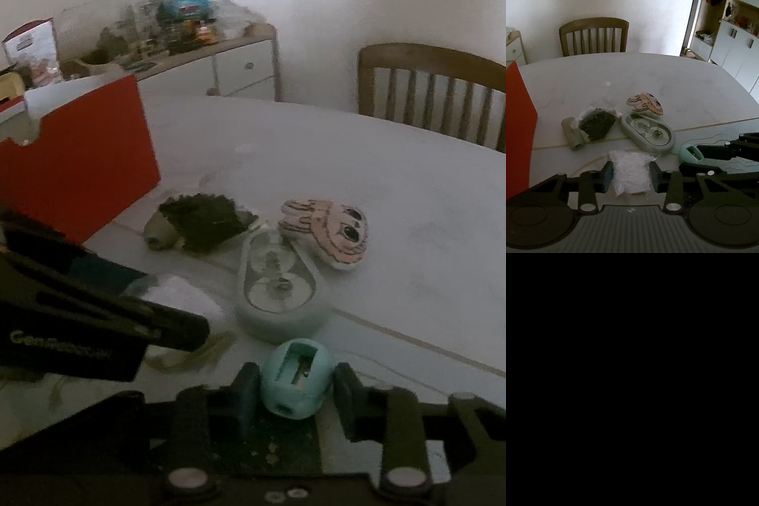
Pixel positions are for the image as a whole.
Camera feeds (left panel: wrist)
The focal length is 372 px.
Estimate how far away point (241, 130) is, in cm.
40.4
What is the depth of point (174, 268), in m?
0.23
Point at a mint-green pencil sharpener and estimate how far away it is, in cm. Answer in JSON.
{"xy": [297, 383], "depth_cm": 13.9}
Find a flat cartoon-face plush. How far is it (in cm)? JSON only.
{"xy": [327, 231], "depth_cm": 21.5}
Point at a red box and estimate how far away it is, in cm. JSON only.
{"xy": [73, 174], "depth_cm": 23.5}
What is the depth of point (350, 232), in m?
0.22
